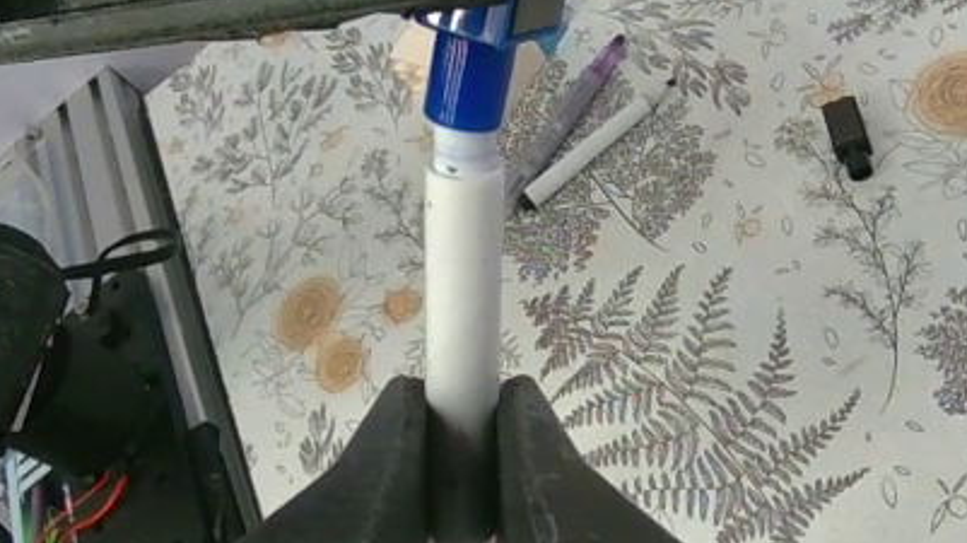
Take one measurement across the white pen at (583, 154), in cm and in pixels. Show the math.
Actual span ≈ 8.8 cm
Edges: (521, 205), (674, 80)
Apparent span = √((674 - 521)² + (205 - 80)²) = 198 px
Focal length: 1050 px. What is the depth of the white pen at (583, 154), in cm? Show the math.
Depth = focal length · actual span / apparent span = 1050 · 8.8 / 198 = 46.7 cm
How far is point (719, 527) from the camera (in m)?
0.355
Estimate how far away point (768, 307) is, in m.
0.387
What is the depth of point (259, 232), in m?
0.558
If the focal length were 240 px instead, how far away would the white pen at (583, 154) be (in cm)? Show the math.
Depth = focal length · actual span / apparent span = 240 · 8.8 / 198 = 10.7 cm
